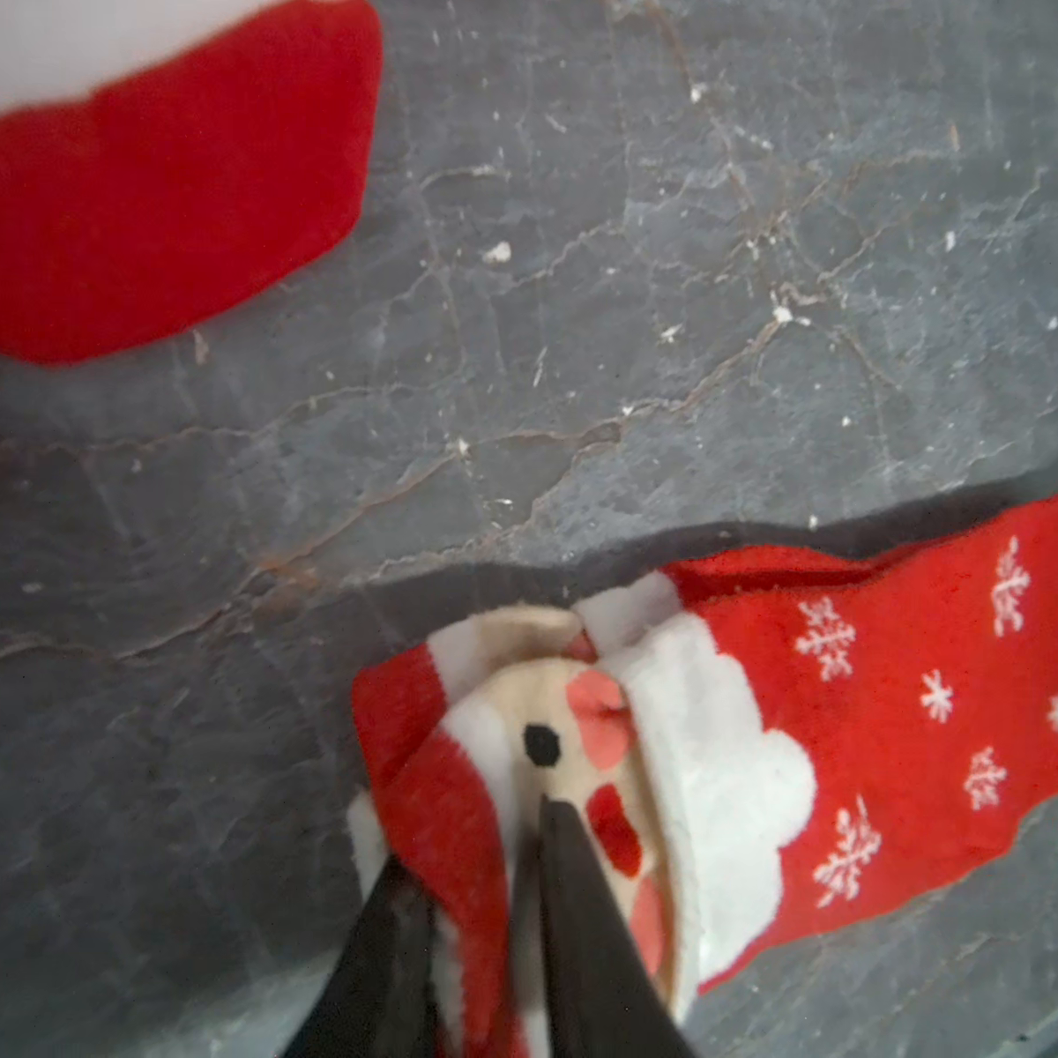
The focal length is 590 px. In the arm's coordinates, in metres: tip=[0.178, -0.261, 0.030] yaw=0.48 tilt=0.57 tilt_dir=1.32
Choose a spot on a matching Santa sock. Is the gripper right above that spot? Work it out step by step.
Matching Santa sock: at (807, 725)
Going straight down, the gripper lands at: (483, 848)
Error right in the image ~ 0.065 m
Error up in the image ~ 0.011 m
Image right, in the arm's axes = (cos(yaw), sin(yaw)) = (cos(0.48), sin(0.48)) = (0.887, 0.462)
Image up, in the arm's axes = (-sin(yaw), cos(yaw)) = (-0.462, 0.887)
Move = error right * image right + error up * image up = 0.065 * (0.887, 0.462) + 0.011 * (-0.462, 0.887) = (0.053, 0.040) m
Goal = tip + move = (0.178, -0.261) + (0.053, 0.040) = (0.231, -0.221) m
Length of the move = sqrt(0.053**2 + 0.040**2) = 0.066 m
Lined up (within 0.02 m)? 0.066 >= 0.02, so no
